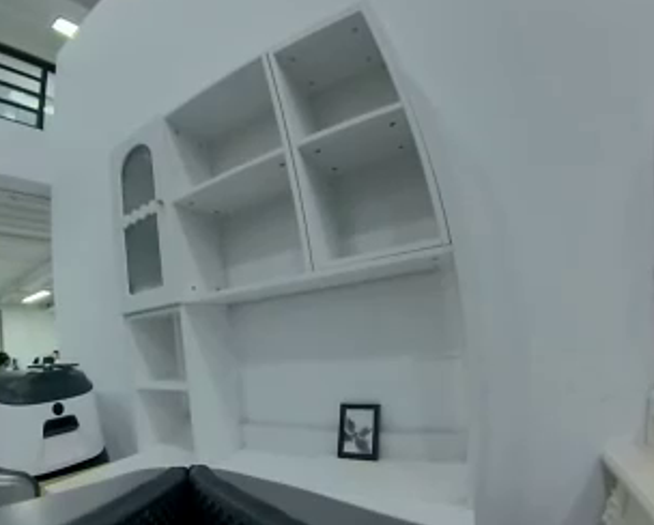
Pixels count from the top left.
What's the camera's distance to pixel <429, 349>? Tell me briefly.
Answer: Seen from the camera, pixel <429, 349> lies at a depth of 930 millimeters.
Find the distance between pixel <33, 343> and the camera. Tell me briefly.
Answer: Pixel <33, 343> sits 3486 millimeters from the camera.
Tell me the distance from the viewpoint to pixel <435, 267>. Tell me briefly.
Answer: The distance from the camera to pixel <435, 267> is 916 millimeters.
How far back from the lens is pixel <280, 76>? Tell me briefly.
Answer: Pixel <280, 76> appears at a camera distance of 896 millimeters.
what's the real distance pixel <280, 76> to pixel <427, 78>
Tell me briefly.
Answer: A straight line from pixel <280, 76> to pixel <427, 78> would be 435 millimeters long.
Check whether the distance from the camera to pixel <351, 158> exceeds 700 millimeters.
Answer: Yep.
